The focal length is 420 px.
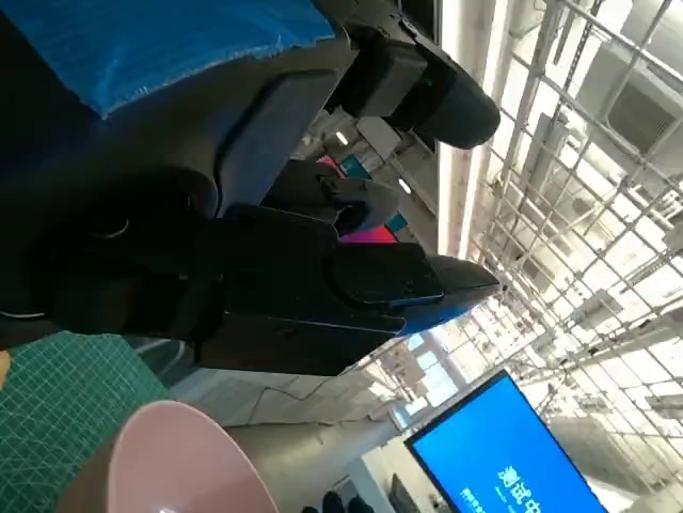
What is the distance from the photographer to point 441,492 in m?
1.106

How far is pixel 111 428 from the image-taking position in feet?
1.229

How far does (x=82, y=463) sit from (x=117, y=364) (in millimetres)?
135

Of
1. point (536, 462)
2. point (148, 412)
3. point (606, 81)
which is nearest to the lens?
point (148, 412)

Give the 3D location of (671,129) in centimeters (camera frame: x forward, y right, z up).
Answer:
(220.4, 176.4, 68.7)

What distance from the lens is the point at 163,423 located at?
302 millimetres

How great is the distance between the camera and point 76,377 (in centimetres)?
37.1

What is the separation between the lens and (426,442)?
1126mm

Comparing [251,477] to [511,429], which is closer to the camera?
[251,477]

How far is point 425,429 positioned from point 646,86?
7.318ft

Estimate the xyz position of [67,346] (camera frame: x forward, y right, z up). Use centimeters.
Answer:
(38.5, -25.3, -8.1)

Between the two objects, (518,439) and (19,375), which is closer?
(19,375)

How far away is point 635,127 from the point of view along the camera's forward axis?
2393 millimetres

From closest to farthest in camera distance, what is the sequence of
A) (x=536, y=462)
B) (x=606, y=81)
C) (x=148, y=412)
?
(x=148, y=412) < (x=536, y=462) < (x=606, y=81)

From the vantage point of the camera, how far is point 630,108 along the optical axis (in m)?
2.352

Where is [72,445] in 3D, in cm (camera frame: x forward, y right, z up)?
(32.0, -20.7, -14.4)

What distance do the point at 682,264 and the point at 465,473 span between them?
2542 mm

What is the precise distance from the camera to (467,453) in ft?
3.675

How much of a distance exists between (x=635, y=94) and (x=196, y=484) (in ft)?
9.279

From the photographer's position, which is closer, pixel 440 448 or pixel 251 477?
pixel 251 477

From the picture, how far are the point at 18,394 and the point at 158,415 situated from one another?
0.356 feet

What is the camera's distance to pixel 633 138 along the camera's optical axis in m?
2.448
